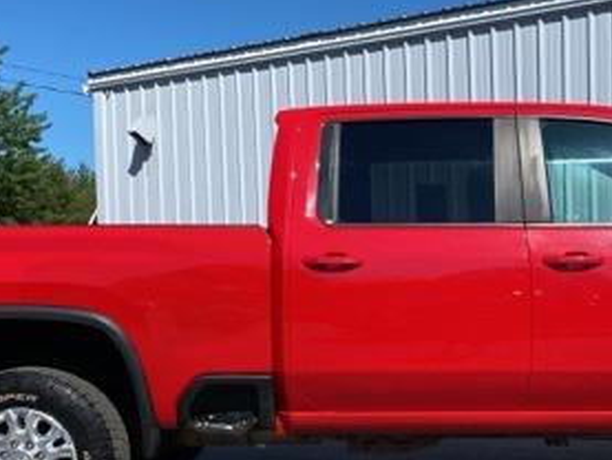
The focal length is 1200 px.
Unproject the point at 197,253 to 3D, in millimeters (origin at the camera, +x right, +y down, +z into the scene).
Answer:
(-492, 110, 5601)

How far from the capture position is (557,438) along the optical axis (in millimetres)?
5643

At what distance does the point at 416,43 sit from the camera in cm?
1187

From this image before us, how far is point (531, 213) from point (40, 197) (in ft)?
118

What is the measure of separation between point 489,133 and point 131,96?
30.7 ft

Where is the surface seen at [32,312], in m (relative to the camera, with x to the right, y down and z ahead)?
(-1.24, 0.38, 5.60)

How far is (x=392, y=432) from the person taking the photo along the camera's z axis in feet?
18.6

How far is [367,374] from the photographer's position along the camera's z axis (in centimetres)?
552

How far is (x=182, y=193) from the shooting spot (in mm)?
13927

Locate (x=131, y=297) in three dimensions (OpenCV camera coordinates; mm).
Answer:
(-792, 313, 5589)

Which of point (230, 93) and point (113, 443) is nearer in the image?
point (113, 443)

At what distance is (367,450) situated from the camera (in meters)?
5.84

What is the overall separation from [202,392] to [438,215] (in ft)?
4.54

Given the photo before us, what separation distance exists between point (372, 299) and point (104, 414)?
1342 millimetres

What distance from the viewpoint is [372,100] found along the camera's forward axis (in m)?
12.2

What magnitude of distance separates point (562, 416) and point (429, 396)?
2.08ft

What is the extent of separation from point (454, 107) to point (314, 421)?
1652mm

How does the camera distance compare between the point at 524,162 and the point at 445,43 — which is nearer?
the point at 524,162

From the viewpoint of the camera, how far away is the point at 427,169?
18.7 ft

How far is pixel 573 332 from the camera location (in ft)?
17.8

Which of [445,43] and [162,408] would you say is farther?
[445,43]
